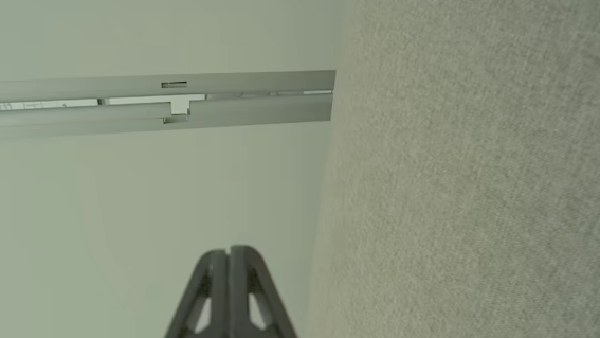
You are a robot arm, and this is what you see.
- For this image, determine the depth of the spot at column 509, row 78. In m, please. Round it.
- I'd say 0.21 metres.
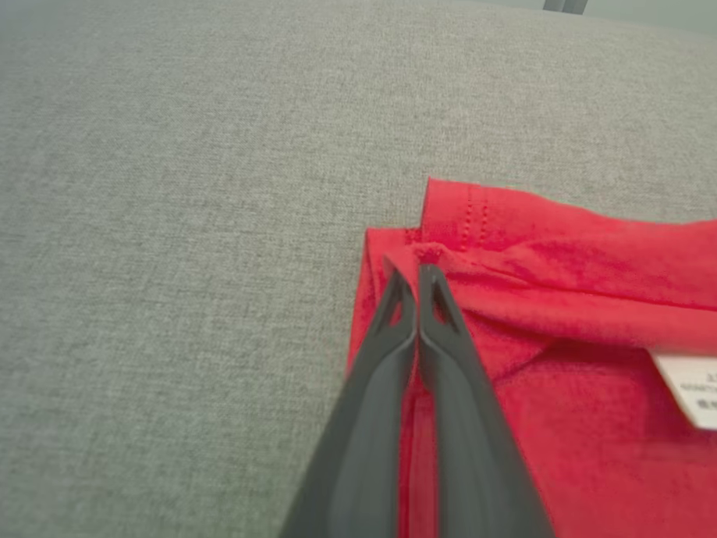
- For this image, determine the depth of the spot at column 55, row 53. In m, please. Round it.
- I'd say 0.23 metres.
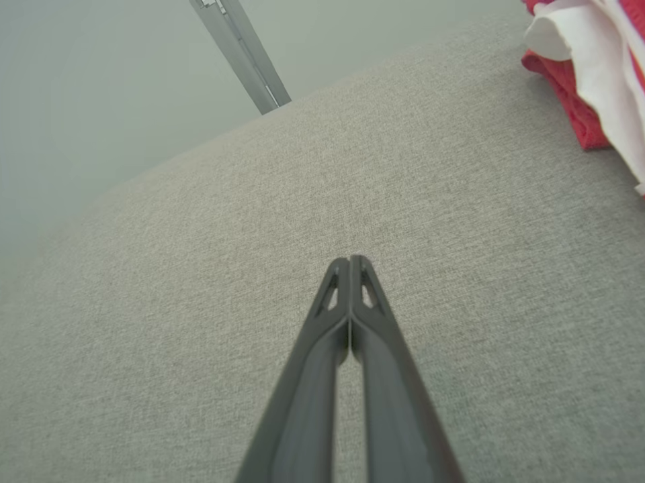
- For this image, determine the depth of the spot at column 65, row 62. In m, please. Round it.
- I'd say 0.63 metres.
